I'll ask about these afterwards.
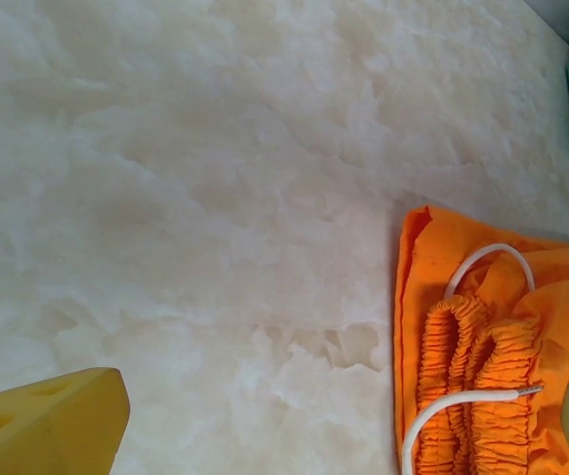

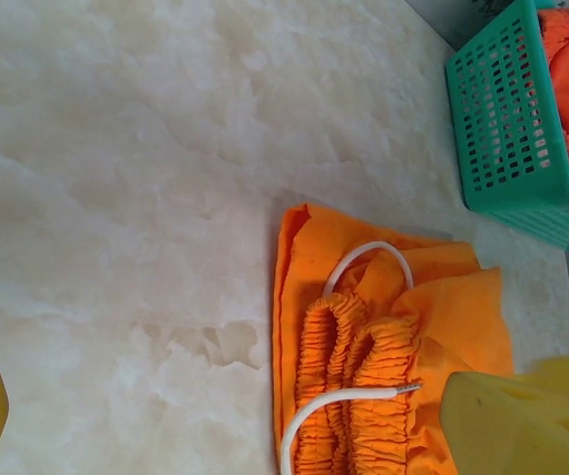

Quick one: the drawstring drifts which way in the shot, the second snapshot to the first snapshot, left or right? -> Right.
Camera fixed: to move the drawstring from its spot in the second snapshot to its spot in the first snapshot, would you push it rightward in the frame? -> Yes.
